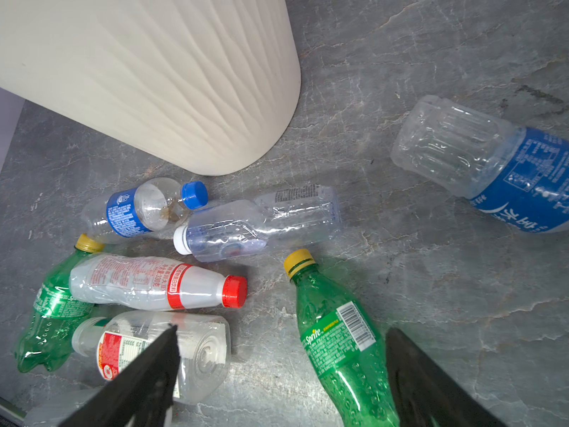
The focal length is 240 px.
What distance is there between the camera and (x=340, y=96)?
28.3 cm

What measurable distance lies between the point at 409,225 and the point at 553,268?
10.8cm

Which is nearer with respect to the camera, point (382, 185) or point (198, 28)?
point (198, 28)

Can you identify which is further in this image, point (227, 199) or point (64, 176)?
point (64, 176)

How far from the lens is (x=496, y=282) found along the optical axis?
20.8 cm

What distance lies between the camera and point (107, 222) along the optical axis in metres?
0.287

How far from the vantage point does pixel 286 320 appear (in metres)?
0.257

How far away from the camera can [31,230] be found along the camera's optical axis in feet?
1.384

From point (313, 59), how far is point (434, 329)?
310mm

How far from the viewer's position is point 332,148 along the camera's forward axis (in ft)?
0.901

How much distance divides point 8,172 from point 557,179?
81.6 cm

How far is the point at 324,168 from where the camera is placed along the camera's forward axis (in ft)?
0.896

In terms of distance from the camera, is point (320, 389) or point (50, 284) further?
point (50, 284)

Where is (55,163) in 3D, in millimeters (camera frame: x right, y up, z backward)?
(-427, 88, -437)

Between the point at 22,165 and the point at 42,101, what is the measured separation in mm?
481

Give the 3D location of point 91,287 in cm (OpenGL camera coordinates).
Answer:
(-21.7, -7.7, -26.8)

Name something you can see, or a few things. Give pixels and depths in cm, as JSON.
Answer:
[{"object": "large blue-labelled bottle", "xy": [512, 166], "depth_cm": 16.7}]

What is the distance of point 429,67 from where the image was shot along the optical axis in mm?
258
